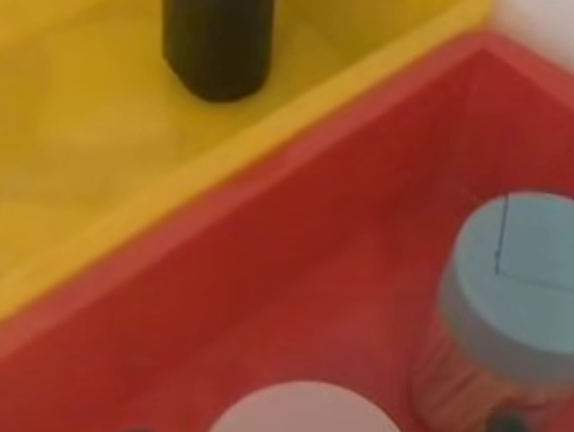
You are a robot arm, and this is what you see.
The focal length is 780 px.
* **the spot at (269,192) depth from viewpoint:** 23 cm.
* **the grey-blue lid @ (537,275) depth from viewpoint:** 19 cm.
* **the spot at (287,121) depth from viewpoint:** 24 cm.
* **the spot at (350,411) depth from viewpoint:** 17 cm.
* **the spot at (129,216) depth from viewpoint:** 22 cm.
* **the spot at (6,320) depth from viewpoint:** 19 cm.
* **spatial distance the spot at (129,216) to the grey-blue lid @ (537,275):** 11 cm.
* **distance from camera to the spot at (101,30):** 36 cm.
